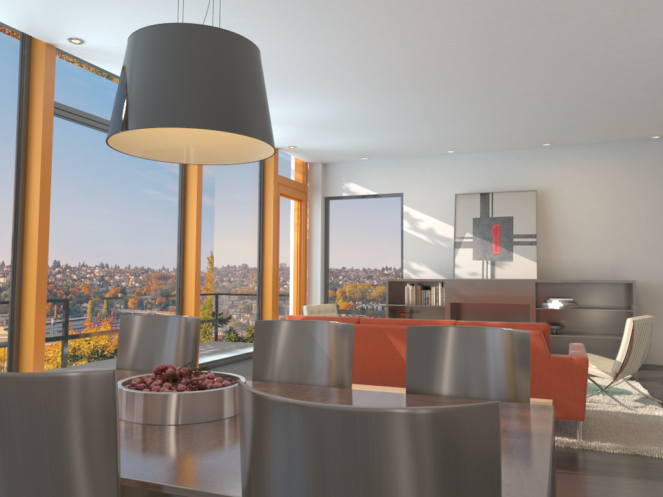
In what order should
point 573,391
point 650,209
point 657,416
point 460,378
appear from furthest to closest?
point 650,209 > point 657,416 > point 573,391 > point 460,378

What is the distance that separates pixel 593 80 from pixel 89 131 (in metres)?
4.99

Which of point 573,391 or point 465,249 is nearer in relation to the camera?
point 573,391

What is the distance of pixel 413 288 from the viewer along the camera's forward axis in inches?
340

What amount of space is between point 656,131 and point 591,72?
9.27 ft

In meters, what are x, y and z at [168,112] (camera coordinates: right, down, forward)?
(-0.49, -0.39, 1.71)

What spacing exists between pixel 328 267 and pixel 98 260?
4827mm

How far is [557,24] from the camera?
4478mm

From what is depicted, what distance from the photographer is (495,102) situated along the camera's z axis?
254 inches

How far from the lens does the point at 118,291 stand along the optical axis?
5902 millimetres

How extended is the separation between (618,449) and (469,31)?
10.8 feet

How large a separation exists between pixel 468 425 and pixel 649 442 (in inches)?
153

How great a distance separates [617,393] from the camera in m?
5.70

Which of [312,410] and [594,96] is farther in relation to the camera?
[594,96]

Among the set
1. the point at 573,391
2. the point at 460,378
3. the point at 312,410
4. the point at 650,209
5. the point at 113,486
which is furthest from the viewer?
the point at 650,209

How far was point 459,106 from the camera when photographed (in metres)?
6.61

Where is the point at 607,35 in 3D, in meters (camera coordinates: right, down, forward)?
(2.25, -1.69, 4.68)

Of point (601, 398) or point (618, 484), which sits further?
point (601, 398)

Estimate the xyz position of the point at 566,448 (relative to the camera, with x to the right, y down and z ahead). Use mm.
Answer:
(1617, 1412, 3946)

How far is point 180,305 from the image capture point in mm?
6818

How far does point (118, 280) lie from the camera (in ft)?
19.4

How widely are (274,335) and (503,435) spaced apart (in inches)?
48.2

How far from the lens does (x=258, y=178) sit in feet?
28.5
